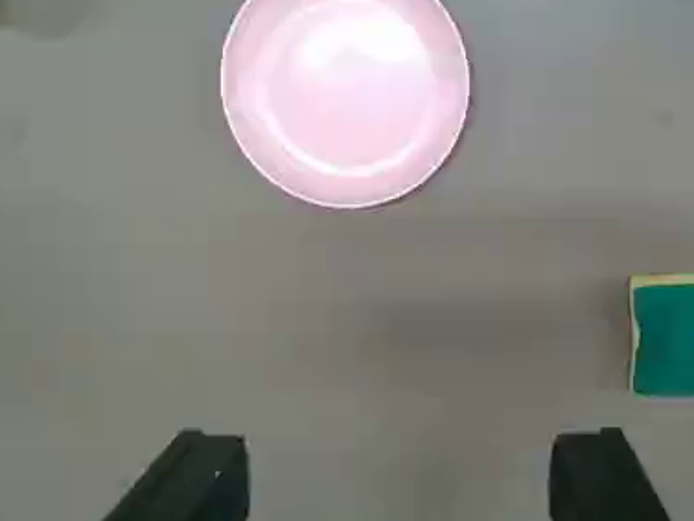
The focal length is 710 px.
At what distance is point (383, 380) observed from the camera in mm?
654

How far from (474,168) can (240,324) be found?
252mm

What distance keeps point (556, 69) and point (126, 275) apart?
416 mm

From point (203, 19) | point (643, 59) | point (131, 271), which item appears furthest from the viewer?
point (131, 271)

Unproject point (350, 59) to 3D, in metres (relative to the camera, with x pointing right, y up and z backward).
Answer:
(0.004, 0.164, -0.580)

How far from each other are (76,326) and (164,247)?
0.380ft

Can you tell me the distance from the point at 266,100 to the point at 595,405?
394mm

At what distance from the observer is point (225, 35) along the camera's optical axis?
0.595m

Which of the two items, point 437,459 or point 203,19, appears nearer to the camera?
point 203,19

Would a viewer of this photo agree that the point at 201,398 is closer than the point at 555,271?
No

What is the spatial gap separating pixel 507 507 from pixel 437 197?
304 millimetres

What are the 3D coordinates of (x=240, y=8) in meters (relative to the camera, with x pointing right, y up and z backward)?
(-0.083, 0.200, -0.568)

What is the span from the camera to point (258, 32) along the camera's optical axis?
1.906 feet

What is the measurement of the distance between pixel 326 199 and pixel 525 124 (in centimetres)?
17.7

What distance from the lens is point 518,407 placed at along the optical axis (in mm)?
641

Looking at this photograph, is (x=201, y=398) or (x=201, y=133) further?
(x=201, y=398)

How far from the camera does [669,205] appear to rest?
569mm

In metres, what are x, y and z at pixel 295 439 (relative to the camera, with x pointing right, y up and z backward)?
(-0.045, -0.165, -0.685)

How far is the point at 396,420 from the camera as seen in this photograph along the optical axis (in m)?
0.663

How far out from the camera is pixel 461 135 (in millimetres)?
584

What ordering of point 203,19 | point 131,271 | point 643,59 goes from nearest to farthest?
1. point 643,59
2. point 203,19
3. point 131,271

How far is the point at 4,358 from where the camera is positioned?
0.709 m

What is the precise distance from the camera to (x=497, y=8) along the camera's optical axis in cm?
55.2
